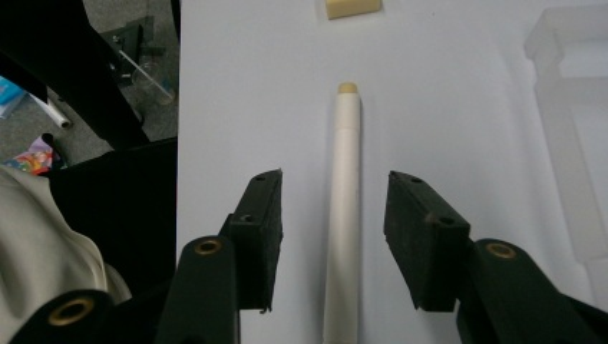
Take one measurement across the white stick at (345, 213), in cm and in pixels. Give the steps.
Actual size ~ 1.3 cm
Endpoints: (330, 213), (358, 214)
Size in pixels = sqrt((358 - 330)**2 + (214 - 213)**2) = 28 px
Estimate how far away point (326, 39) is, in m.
0.19
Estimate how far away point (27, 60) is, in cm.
31.4
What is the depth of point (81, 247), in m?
0.25
